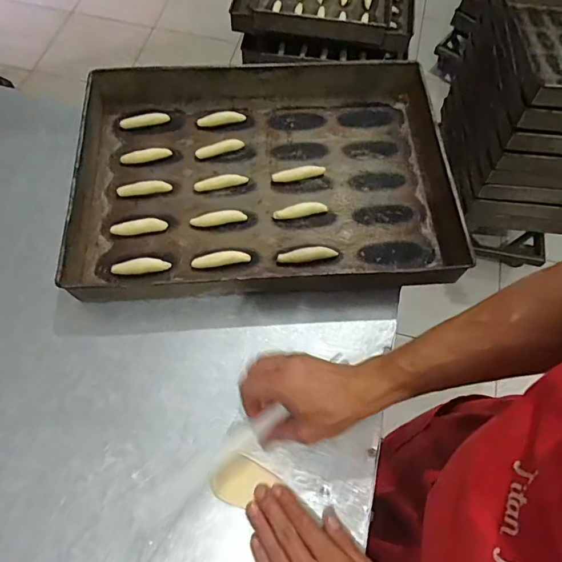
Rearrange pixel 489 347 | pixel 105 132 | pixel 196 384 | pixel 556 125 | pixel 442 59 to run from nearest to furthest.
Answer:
pixel 489 347 < pixel 196 384 < pixel 105 132 < pixel 556 125 < pixel 442 59

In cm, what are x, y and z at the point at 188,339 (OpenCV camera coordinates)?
(-11.6, 7.4, 57.3)

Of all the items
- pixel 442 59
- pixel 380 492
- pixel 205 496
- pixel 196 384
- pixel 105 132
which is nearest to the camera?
pixel 205 496

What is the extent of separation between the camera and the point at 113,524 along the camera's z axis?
48.7cm

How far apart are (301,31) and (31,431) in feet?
3.594

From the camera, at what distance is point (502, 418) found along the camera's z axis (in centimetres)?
36.3

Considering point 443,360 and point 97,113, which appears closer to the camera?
point 443,360

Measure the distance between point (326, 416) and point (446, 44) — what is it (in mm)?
1872

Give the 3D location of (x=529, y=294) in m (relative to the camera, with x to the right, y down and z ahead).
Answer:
(0.222, 0.013, 0.406)

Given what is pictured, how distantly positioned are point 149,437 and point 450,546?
0.337 metres

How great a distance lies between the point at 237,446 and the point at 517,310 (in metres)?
0.330

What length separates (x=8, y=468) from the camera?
510mm

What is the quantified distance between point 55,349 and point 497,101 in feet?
4.076

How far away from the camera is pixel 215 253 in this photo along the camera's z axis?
2.026 ft

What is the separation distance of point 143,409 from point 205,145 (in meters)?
0.389

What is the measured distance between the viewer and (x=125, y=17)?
189.5 cm

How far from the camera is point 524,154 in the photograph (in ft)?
3.859

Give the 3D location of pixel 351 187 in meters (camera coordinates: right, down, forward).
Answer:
(0.105, -0.139, 0.678)

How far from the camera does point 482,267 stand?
155.3 cm

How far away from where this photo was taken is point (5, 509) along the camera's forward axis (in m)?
0.491

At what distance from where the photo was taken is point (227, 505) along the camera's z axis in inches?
19.55

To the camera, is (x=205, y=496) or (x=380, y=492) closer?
(x=205, y=496)

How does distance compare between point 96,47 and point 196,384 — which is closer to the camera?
point 196,384
